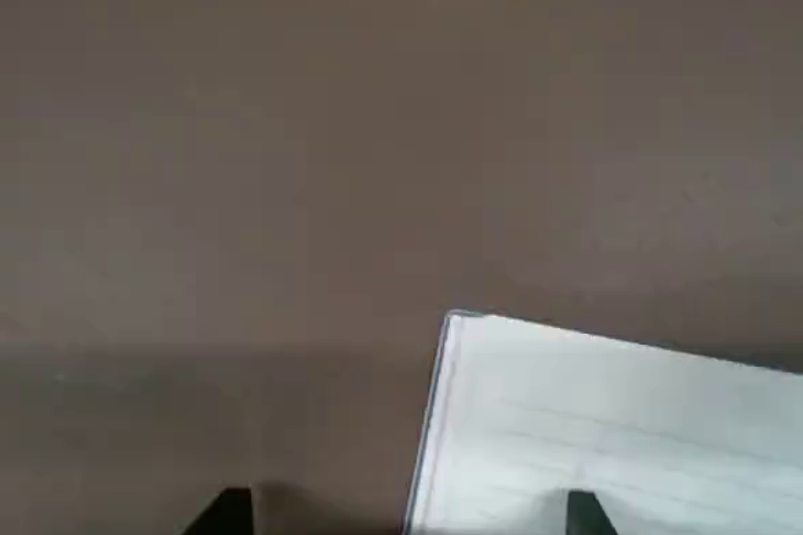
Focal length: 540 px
**Question:** How far are the pincers' tips from the notebook at (731, 469)? A rough figure will do.
**Answer:** Roughly 4 in.

